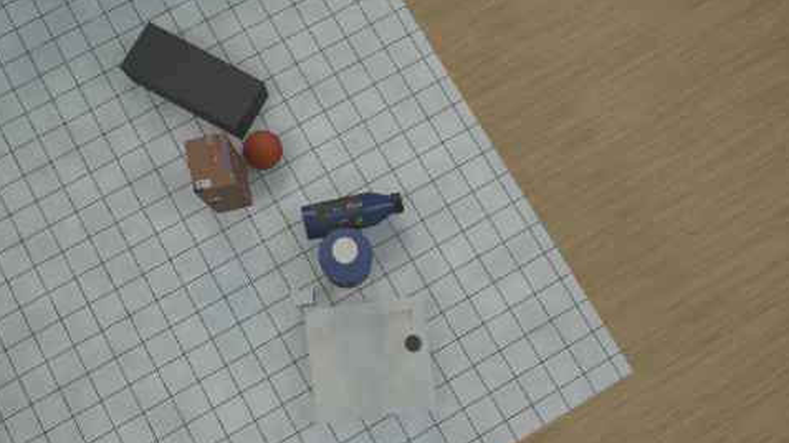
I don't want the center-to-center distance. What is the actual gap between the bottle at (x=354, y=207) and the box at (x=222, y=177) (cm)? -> 7.2
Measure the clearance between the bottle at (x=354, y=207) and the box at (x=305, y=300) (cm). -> 6.9
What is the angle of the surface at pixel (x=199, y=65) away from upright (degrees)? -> 90
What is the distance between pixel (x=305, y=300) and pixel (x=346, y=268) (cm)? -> 9.4
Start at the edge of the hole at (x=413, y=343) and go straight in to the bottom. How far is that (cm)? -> 4.2
